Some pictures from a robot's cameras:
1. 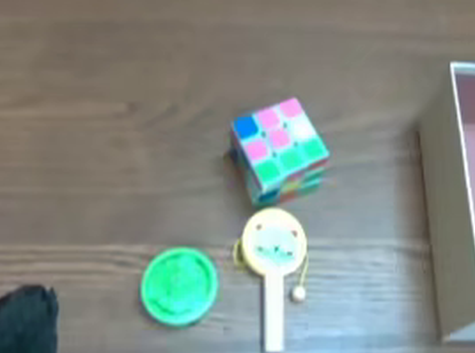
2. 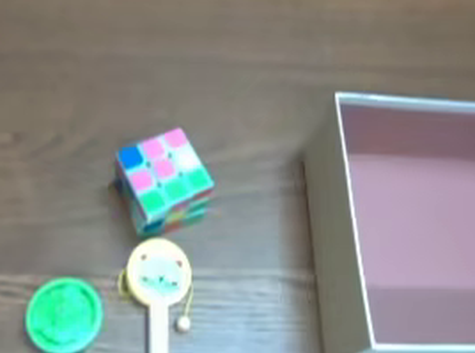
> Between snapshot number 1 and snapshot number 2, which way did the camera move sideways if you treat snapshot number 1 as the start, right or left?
right
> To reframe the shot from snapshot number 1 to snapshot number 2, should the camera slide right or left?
right
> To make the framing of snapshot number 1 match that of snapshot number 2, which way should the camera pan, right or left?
right
